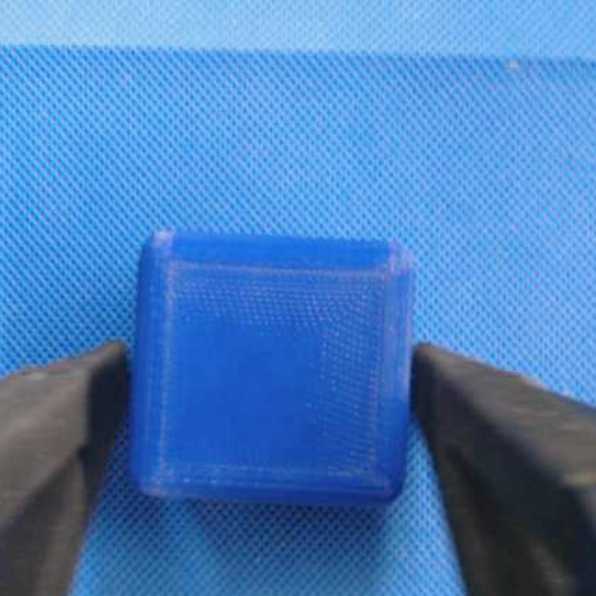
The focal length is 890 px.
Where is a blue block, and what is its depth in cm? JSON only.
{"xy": [274, 376], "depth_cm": 13.7}
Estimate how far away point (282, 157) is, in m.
0.180
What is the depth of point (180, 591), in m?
0.176
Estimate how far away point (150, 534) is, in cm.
17.6
